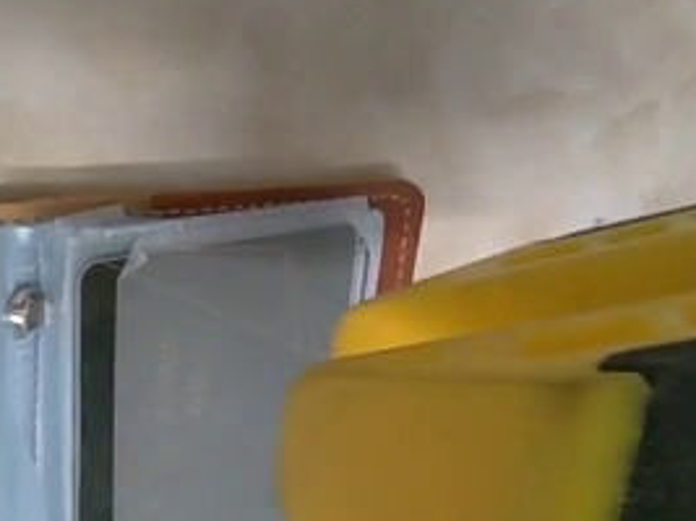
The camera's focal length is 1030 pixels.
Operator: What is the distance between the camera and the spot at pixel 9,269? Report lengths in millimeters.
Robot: 137
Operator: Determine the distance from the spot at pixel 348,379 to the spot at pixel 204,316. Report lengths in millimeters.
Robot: 68
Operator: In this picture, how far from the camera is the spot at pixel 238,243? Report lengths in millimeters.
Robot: 160
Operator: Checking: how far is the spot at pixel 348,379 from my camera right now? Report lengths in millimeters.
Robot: 92
